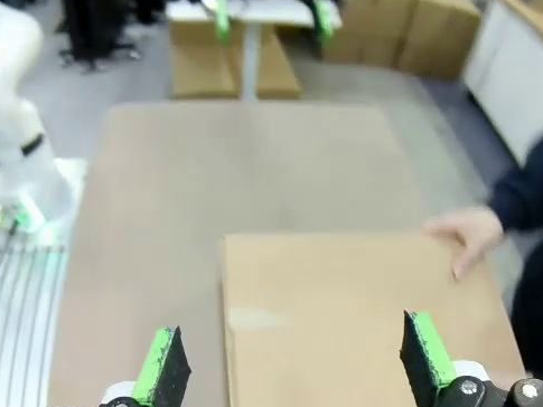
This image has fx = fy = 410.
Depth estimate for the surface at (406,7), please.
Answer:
230.4 centimeters.
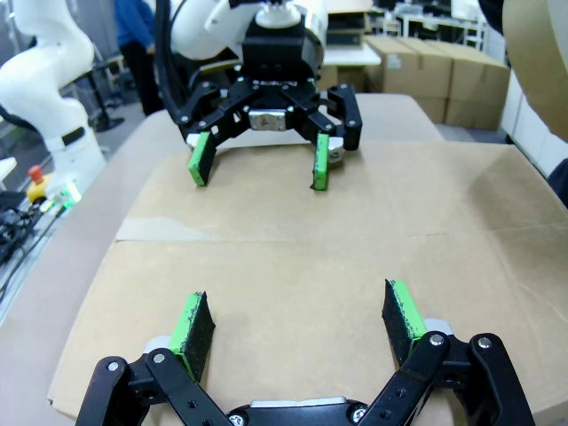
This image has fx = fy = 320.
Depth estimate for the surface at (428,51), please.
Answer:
205.7 centimeters.
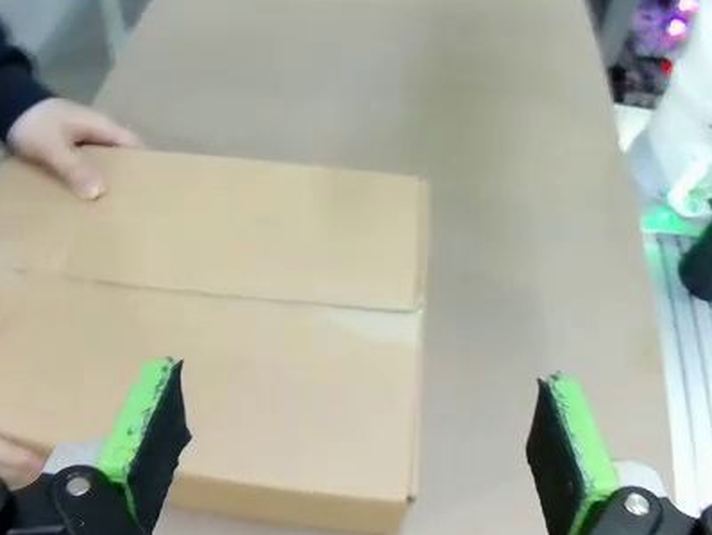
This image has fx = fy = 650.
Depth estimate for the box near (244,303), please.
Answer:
42.6 centimeters.
